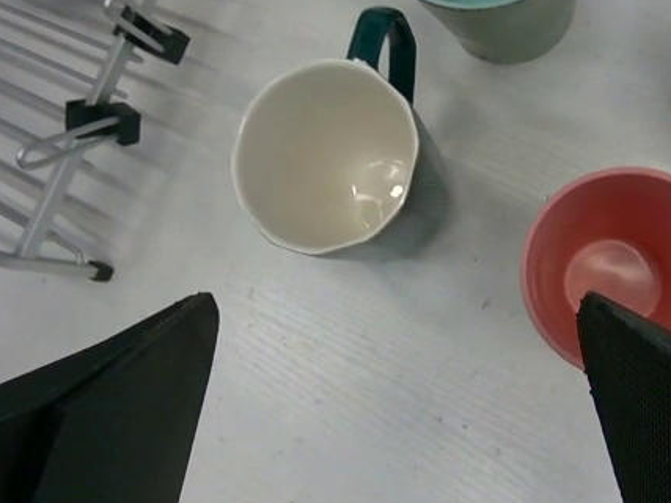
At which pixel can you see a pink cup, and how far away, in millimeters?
(637, 264), 304 millimeters

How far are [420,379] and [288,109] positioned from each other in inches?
6.48

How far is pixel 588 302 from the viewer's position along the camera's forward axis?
0.14 m

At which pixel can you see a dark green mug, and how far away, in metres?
(332, 154), 0.320 metres

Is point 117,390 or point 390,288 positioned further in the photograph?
point 390,288

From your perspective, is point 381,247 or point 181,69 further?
point 181,69

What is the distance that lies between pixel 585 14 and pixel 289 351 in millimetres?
258

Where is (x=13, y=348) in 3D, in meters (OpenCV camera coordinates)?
(-0.220, 0.066, 0.451)

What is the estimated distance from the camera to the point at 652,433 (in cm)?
10.2

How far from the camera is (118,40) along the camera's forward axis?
355 mm

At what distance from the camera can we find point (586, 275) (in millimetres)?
313

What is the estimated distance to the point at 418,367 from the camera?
0.34 metres

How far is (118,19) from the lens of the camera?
0.32 meters

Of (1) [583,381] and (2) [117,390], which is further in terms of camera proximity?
(1) [583,381]

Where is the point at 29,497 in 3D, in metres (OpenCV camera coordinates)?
(-0.037, 0.030, 0.081)

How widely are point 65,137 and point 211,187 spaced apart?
0.335 feet

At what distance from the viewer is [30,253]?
36.5cm

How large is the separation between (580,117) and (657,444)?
26.0cm

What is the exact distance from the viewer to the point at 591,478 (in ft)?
1.01
